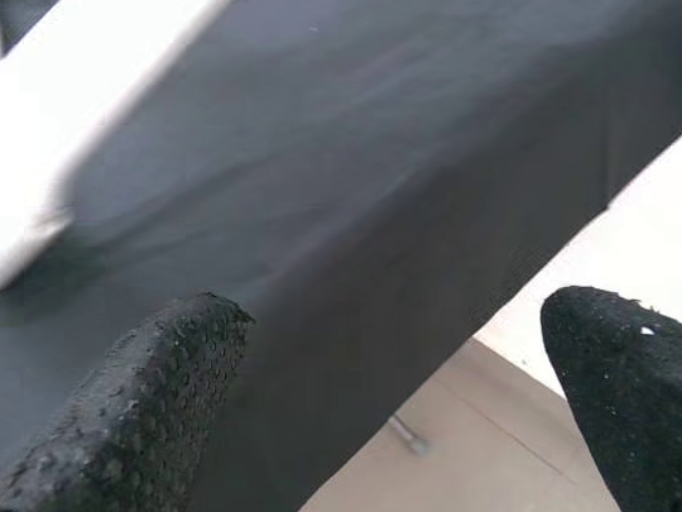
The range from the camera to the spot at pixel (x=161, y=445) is 6.5 cm.
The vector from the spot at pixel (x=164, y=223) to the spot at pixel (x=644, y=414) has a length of 17.9 cm.
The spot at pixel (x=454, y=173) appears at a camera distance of 22.9 cm.
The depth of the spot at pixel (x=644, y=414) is 6.8 cm.
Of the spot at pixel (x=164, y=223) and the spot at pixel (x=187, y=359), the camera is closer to the spot at pixel (x=187, y=359).
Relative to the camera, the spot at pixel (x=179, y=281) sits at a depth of 19.3 cm.
